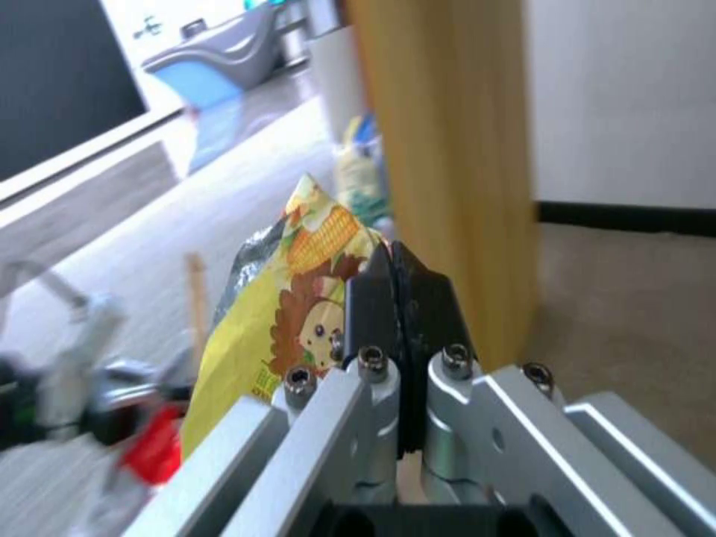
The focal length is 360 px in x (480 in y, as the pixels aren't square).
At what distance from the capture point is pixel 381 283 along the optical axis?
4.89 inches

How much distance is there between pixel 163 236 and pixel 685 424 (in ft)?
6.869

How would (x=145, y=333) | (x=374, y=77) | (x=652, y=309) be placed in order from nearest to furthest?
(x=374, y=77)
(x=652, y=309)
(x=145, y=333)

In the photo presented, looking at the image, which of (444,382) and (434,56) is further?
(434,56)

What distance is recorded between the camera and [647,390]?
598 mm

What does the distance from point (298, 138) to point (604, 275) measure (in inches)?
86.94

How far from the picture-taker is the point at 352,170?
1.110 metres

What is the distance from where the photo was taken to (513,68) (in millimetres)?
548

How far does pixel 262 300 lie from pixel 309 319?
0.069 ft

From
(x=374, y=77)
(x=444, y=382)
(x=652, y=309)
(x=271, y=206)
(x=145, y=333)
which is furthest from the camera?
(x=271, y=206)

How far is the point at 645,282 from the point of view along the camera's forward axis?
749mm

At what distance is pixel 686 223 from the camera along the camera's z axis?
0.792 meters

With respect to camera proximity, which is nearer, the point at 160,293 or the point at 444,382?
the point at 444,382

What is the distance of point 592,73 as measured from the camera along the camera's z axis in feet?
2.599

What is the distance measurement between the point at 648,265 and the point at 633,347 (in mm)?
209

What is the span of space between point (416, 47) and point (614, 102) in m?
0.661

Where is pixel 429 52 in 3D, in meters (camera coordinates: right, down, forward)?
(0.074, -0.173, 0.385)

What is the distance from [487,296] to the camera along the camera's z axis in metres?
0.566

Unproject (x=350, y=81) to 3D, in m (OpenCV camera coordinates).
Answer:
(-0.039, -0.572, 1.475)

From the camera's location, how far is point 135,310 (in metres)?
1.409

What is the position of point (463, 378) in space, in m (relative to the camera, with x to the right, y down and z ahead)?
(0.027, 0.021, 0.093)

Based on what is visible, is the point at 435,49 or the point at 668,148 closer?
the point at 435,49

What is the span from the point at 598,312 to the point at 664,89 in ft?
1.195
